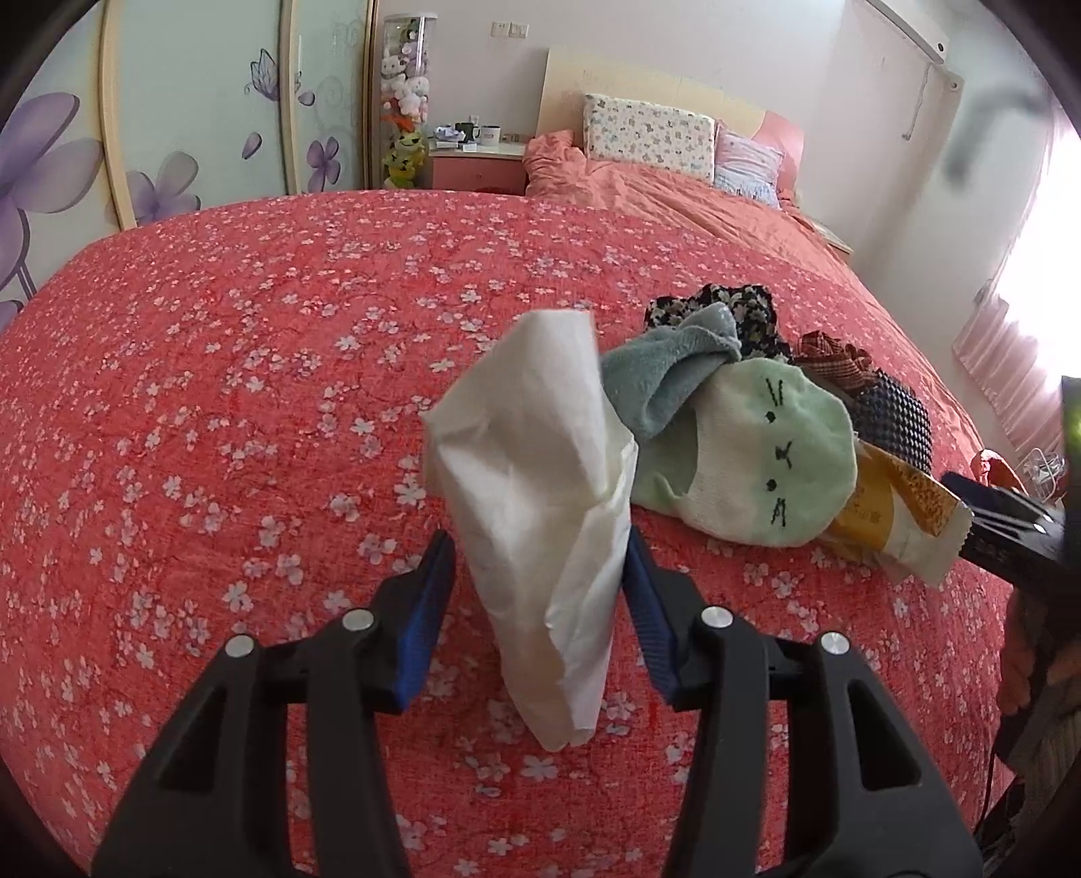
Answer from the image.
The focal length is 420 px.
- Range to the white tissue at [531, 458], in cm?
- 9.6 centimetres
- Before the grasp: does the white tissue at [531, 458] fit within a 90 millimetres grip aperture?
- Yes
